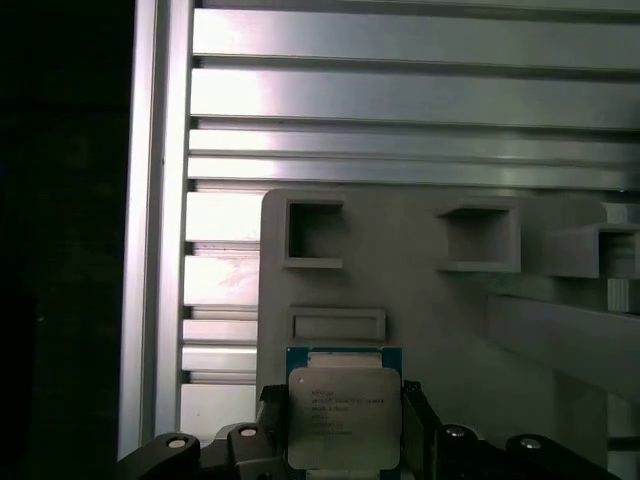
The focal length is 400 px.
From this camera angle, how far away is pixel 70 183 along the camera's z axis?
1.069m

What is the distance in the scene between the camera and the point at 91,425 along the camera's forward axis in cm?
104.5

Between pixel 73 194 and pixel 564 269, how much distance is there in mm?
1173

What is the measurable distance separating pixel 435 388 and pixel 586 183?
0.541ft

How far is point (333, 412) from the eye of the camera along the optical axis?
0.147 metres

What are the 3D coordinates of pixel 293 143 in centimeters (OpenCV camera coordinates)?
(-1.6, -6.4, 25.3)

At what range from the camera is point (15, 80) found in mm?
1074

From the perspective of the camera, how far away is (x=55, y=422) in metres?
1.044

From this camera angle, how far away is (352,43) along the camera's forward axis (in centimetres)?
25.5

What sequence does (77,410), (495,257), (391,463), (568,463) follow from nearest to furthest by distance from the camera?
(568,463) < (391,463) < (495,257) < (77,410)

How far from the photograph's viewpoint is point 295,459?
147 millimetres

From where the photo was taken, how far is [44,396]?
3.426ft

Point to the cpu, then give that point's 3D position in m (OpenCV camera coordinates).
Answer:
(342,412), at (0.009, 0.062, 0.147)

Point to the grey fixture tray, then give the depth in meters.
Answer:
(420, 290), 0.245 meters

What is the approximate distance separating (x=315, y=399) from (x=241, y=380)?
11.2cm

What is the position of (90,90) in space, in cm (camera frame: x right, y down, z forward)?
(-62.5, -42.2, 107.8)

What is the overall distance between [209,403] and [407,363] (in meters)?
0.125

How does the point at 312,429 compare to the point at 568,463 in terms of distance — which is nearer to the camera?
the point at 568,463
